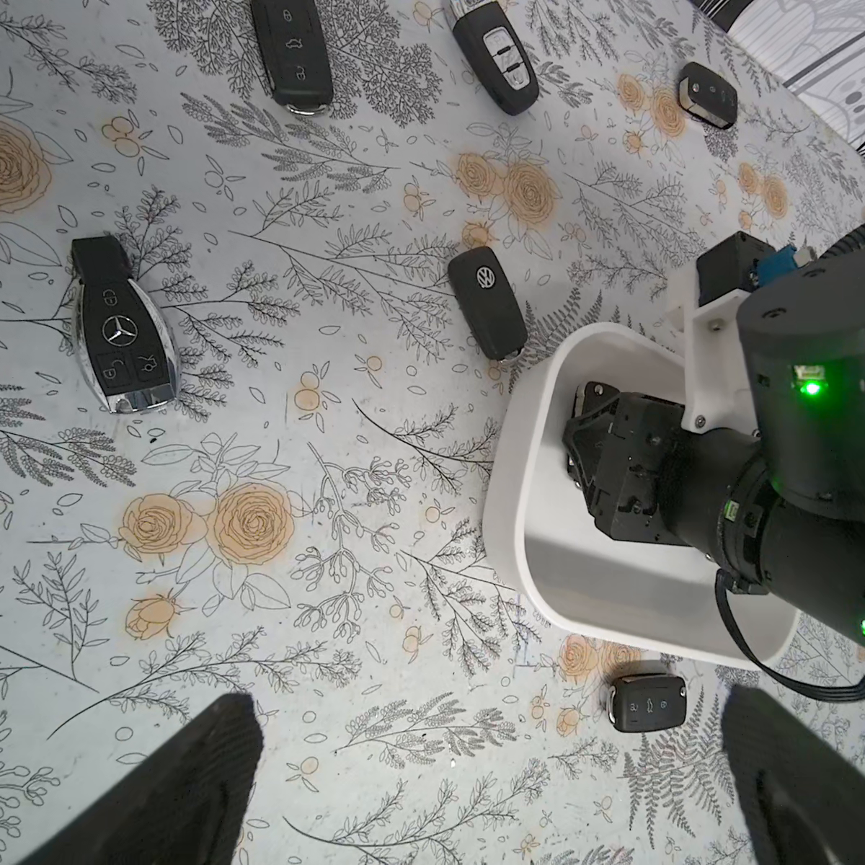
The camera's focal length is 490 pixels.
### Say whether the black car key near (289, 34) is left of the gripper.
yes

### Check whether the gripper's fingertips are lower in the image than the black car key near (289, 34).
Yes.

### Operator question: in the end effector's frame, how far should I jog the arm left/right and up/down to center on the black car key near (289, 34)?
You'd move 10.1 cm left and 14.9 cm up.

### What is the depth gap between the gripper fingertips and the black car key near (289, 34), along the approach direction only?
Looks like 25.3 cm.

